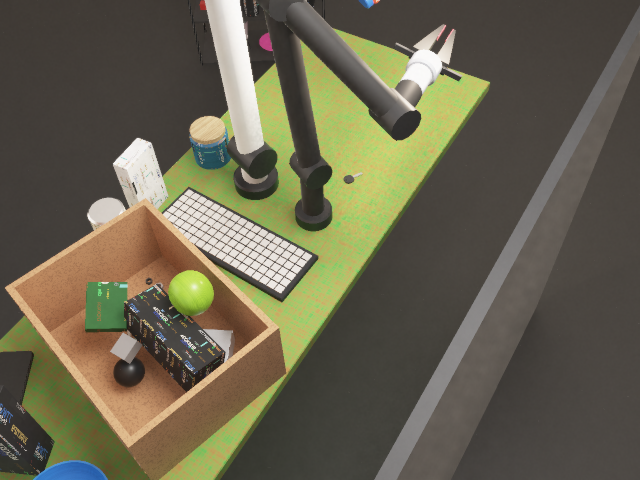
wondering how long the jar @ [209, 142] is
0.4 feet.
How wide must the gripper open to fit around the jar @ [209, 142]?
0.3 feet.
What's the camera depth reading for the box @ [140, 174]?
4.7 feet.
Out of the block @ [126, 348] and the keyboard, which is closer in?
The block.
